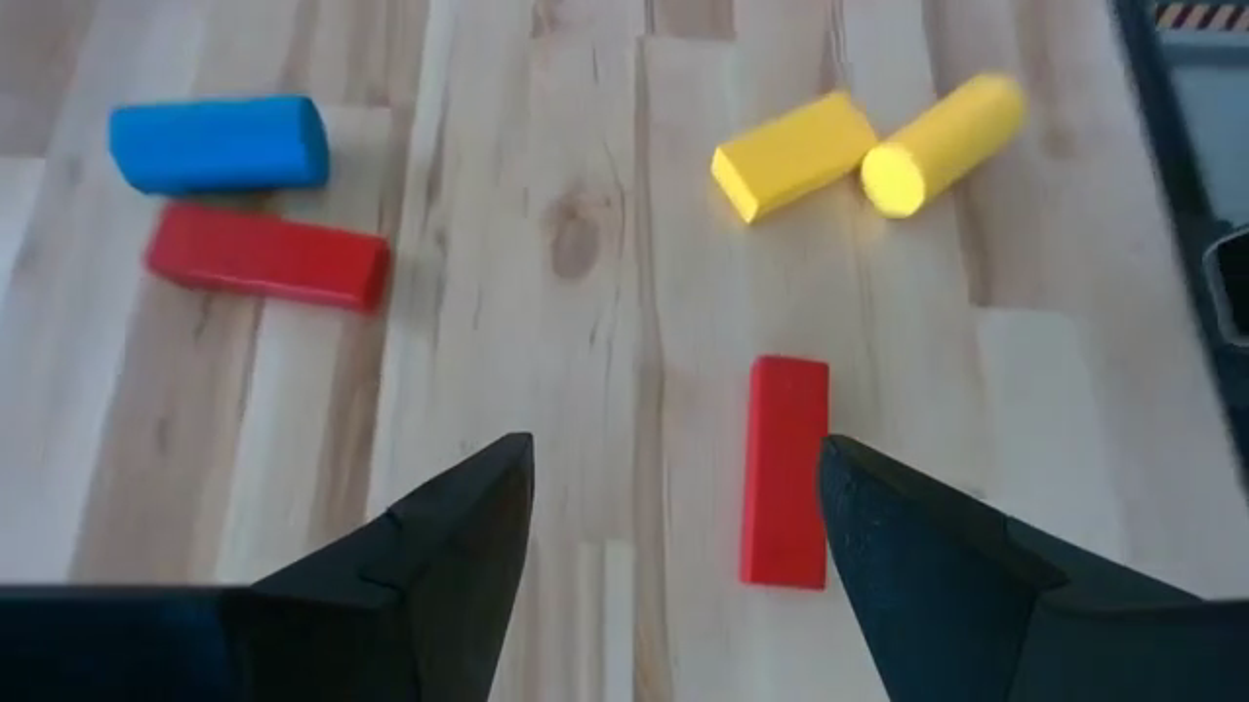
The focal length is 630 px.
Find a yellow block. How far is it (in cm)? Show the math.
Position in the image: (805, 149)
Edges: (724, 188), (864, 120)
Span in pixels = √((864 − 724)² + (188 − 120)²) = 156 px
Actual span ≈ 6.4 cm
Distance from the camera = focal length × actual span / span in pixels = 630 × 6.4 / 156 = 25.8 cm
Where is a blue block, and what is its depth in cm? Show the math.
Position in the image: (209, 145)
Edges: (216, 99), (221, 189)
Span in pixels = √((221 − 216)² + (189 − 99)²) = 90 px
Actual span ≈ 3.1 cm
Distance from the camera = focal length × actual span / span in pixels = 630 × 3.1 / 90 = 21.7 cm
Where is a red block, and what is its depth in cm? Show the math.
Position in the image: (223, 250)
Edges: (153, 238), (386, 276)
Span in pixels = √((386 − 153)² + (276 − 238)²) = 236 px
Actual span ≈ 7.9 cm
Distance from the camera = focal length × actual span / span in pixels = 630 × 7.9 / 236 = 21.1 cm
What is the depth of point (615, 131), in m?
0.259
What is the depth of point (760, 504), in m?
0.207
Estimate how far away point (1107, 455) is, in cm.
23.5
